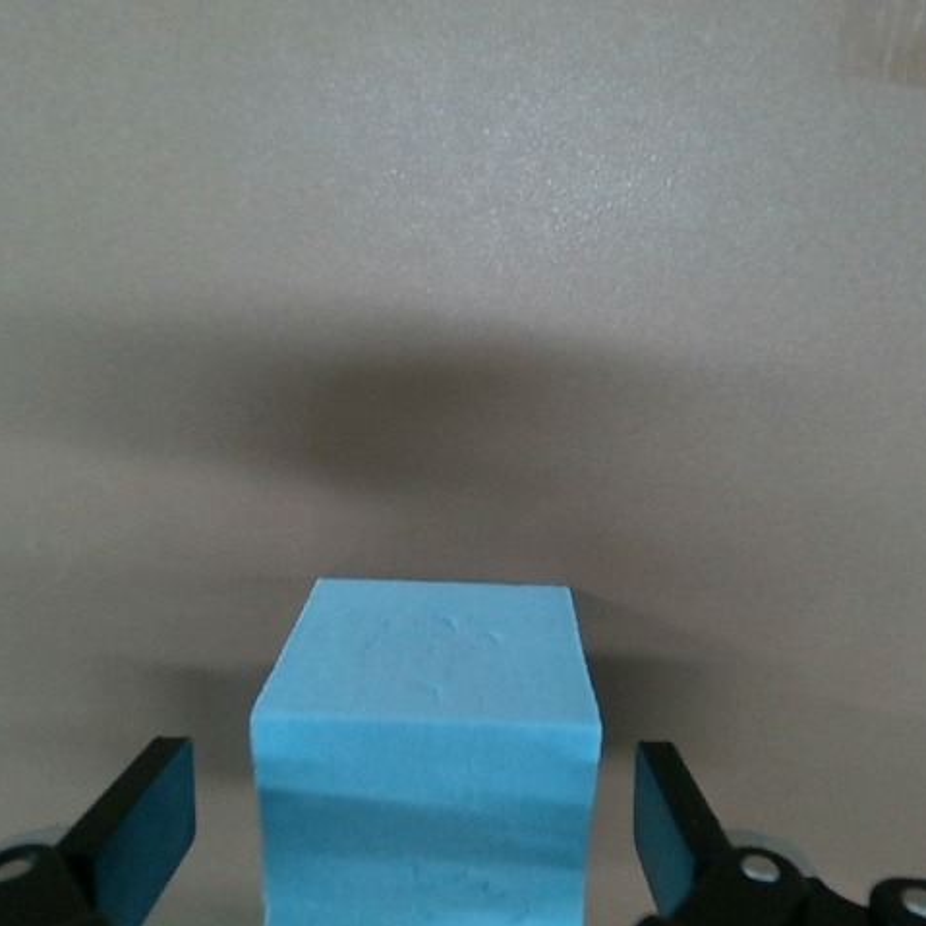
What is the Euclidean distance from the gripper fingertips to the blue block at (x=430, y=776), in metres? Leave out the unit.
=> 0.037
